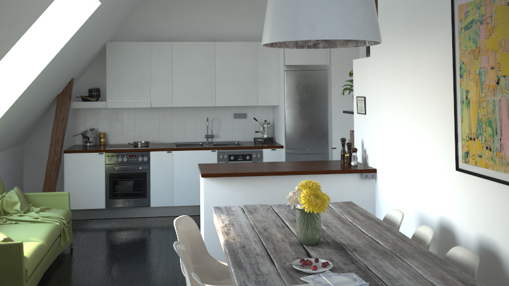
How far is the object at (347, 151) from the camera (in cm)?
571.9
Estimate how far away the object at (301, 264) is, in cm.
281.1
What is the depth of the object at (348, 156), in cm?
563.3
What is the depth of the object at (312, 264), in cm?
283.5
